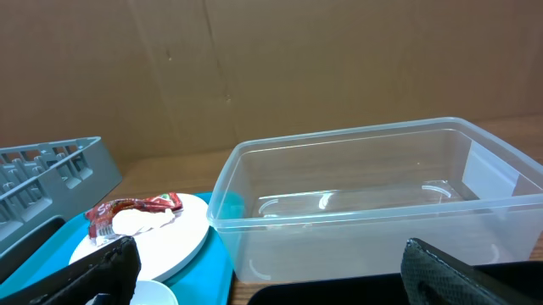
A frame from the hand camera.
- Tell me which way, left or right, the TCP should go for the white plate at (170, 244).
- Confirmed: left.
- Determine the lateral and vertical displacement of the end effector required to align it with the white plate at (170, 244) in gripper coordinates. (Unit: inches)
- It's 5.3 inches to the left and 7.8 inches down.
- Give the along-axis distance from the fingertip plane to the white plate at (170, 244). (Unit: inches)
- The white plate at (170, 244): 8.4 inches.
